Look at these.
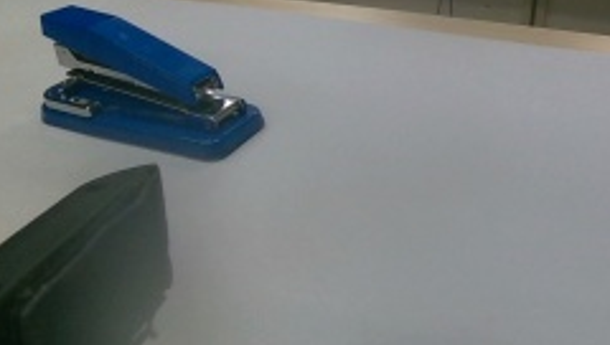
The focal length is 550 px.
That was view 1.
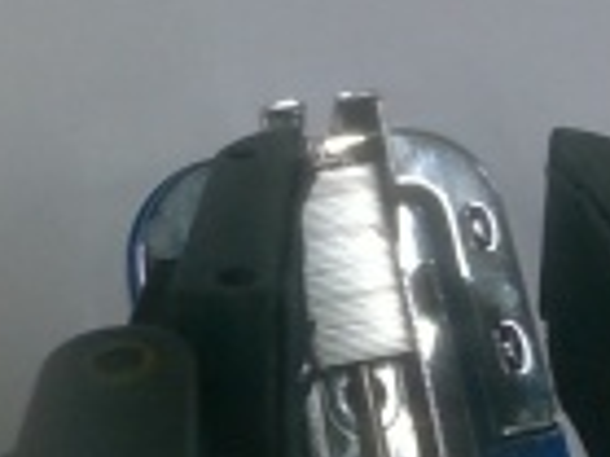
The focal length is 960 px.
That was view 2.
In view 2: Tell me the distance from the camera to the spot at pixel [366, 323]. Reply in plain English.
Close to 11.2 centimeters.
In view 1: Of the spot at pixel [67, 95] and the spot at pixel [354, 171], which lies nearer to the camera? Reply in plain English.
The spot at pixel [354, 171] sits closer.
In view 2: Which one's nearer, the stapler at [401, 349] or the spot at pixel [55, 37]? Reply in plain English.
The stapler at [401, 349] is closest.
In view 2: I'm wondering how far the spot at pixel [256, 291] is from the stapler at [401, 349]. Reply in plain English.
Looks like 3.7 centimeters.
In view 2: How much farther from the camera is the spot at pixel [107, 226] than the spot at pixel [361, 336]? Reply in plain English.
by 3.9 centimeters
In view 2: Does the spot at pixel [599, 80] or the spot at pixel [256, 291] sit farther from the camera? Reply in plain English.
Looks like the spot at pixel [599, 80].
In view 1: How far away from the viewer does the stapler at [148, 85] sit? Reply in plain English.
It's roughly 31.2 centimeters from the lens.
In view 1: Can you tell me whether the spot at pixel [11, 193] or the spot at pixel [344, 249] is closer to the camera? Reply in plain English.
That's the spot at pixel [344, 249].
